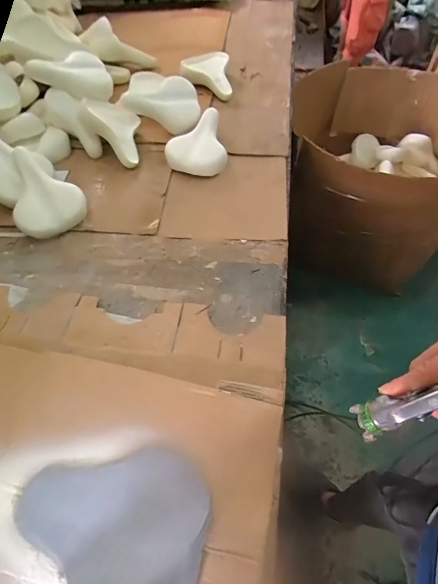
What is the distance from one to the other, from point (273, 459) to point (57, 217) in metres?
0.815

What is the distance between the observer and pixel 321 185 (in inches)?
51.66

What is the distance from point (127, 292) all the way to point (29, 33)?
42.93 inches

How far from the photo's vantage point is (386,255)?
4.981 ft

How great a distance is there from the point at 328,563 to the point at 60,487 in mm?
1050

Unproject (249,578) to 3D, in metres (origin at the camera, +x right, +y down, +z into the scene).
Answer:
(0.047, 0.432, 0.512)

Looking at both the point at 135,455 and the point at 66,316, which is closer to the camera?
the point at 135,455

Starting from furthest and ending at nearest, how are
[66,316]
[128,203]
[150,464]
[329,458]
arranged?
[329,458] → [128,203] → [66,316] → [150,464]

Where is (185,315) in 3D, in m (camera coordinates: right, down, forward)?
(-0.076, 0.053, 0.756)

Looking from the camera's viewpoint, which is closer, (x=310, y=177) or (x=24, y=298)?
(x=24, y=298)

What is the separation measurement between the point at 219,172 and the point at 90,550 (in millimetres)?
987

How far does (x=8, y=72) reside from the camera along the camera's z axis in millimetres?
1129

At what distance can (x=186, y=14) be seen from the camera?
169.2 cm

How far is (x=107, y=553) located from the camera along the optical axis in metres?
0.504

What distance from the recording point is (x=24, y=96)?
123.8 centimetres

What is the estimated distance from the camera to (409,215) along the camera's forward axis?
4.187ft

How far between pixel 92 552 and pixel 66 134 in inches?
47.16

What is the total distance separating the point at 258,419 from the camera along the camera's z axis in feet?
2.062

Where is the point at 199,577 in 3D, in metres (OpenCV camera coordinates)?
(-0.029, 0.430, 0.511)

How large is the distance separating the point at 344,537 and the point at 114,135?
1579 mm

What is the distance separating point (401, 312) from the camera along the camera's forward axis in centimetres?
161.2

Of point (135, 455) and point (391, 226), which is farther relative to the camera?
point (391, 226)

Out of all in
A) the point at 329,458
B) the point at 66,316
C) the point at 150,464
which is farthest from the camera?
the point at 329,458
